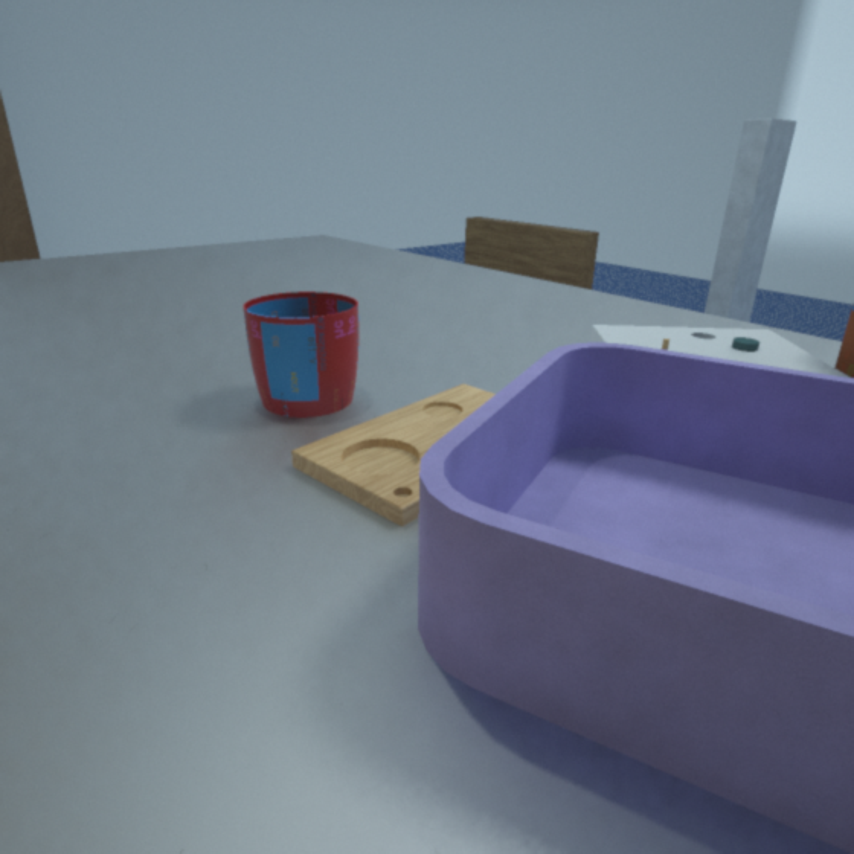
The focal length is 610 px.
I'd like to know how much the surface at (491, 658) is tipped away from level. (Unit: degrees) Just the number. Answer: 90
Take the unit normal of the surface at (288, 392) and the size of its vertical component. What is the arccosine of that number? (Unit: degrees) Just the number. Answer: 82
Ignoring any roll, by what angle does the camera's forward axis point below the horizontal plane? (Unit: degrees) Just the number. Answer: 25
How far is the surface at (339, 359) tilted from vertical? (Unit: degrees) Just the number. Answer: 3
